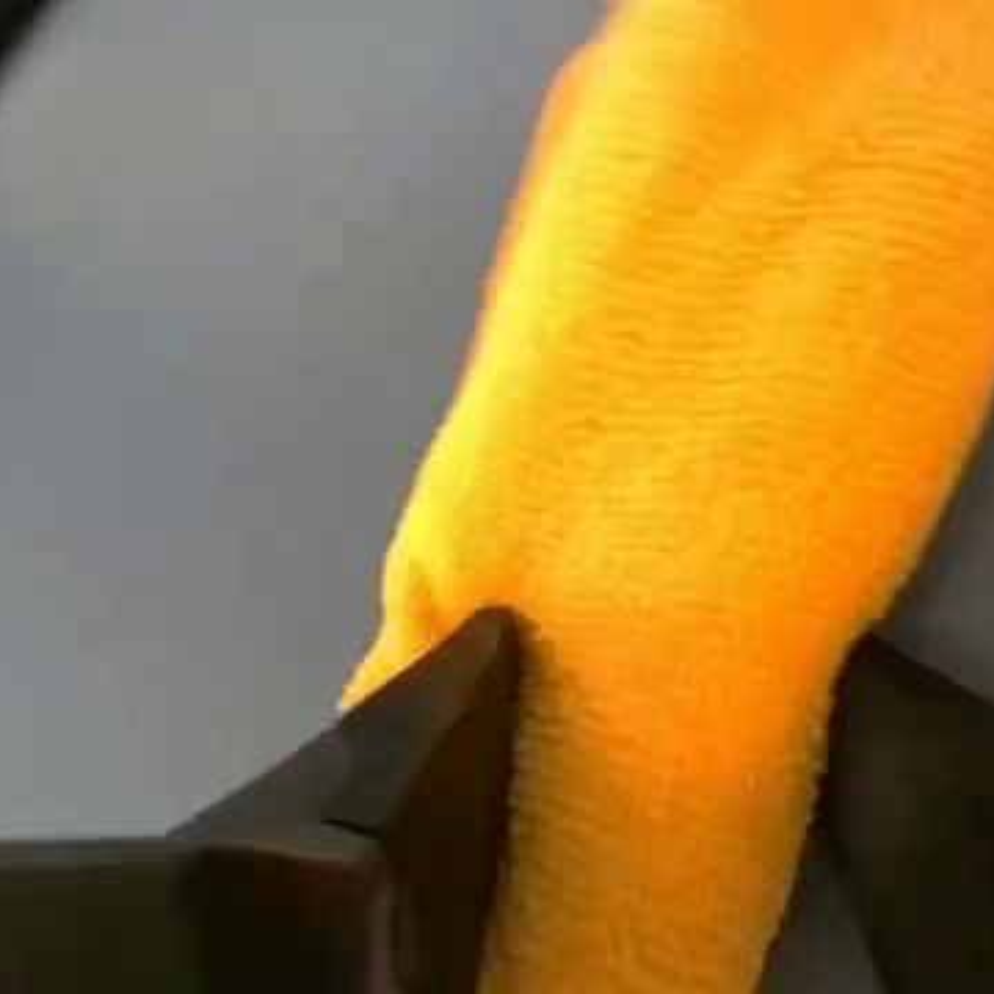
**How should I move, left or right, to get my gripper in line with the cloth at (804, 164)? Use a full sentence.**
From the hand's current position, the cloth at (804, 164) is to the right.

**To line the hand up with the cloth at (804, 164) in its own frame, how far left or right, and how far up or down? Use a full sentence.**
Aligning the claw with the cloth at (804, 164) in the gripper's frame takes 19 mm right and 57 mm up.

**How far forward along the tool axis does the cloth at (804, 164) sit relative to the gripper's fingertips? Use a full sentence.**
Along the tool axis, the cloth at (804, 164) sits beyond the tool tip by 21 mm.

